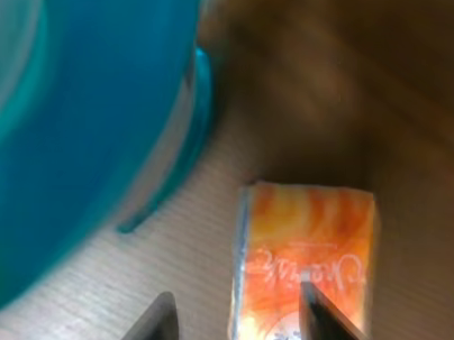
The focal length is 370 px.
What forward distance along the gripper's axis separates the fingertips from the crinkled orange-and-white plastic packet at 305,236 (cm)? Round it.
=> 5
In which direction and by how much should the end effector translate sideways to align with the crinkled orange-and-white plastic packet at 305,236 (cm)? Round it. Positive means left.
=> -3
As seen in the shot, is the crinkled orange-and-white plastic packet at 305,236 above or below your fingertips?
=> above
